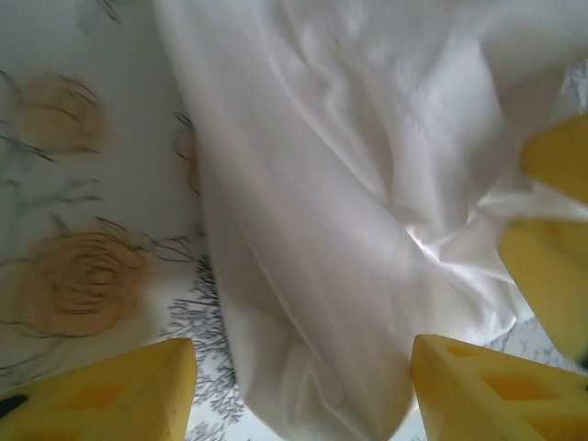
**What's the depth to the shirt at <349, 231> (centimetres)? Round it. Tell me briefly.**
The camera is separated from the shirt at <349, 231> by 12 centimetres.

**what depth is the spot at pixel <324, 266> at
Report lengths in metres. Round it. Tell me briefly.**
The estimated depth of the spot at pixel <324, 266> from the camera is 0.11 metres.

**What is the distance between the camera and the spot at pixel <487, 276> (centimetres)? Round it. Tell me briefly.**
In this image, the depth of the spot at pixel <487, 276> is roughly 16 centimetres.

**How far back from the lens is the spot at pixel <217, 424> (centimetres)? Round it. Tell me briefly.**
The spot at pixel <217, 424> has a depth from the camera of 12 centimetres.

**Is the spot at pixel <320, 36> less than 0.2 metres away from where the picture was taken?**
Yes

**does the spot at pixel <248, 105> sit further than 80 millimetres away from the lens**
Yes

